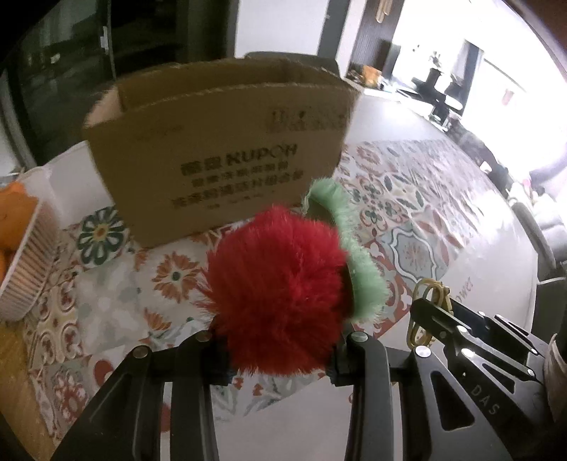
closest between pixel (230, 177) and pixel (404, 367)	pixel (404, 367)
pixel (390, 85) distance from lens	2.098 metres
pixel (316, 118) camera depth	0.165 metres
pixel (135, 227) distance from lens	0.174 metres
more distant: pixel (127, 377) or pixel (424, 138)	pixel (424, 138)
